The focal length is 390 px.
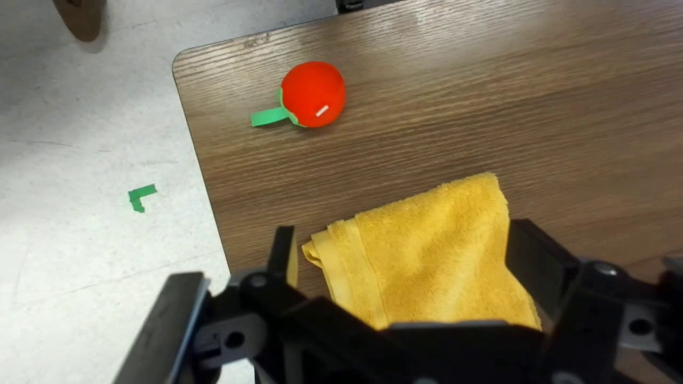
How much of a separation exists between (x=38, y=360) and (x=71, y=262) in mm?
283

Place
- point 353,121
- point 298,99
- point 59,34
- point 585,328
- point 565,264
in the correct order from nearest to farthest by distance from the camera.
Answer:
point 585,328
point 565,264
point 298,99
point 353,121
point 59,34

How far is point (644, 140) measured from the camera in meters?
0.361

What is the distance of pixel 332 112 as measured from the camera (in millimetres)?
299

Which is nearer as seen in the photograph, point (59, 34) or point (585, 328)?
point (585, 328)

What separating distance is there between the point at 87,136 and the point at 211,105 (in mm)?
826

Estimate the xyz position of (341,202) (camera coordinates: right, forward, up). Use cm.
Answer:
(0.0, 35.2, -0.9)

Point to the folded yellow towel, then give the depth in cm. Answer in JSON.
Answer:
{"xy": [427, 262], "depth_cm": 34.2}

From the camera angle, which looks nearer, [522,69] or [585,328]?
[585,328]

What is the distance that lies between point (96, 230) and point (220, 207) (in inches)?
33.23

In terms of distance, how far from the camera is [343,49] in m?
0.337

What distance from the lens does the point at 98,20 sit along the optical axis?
929 millimetres

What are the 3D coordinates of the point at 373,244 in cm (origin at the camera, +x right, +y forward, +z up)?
(2.8, 34.1, -4.5)

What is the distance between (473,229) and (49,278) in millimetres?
1111

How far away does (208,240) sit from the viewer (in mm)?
1029

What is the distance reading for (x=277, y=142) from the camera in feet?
1.122

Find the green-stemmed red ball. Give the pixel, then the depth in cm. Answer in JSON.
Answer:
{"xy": [315, 94], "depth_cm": 28.9}

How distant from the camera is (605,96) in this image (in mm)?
354

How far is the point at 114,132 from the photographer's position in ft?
3.208
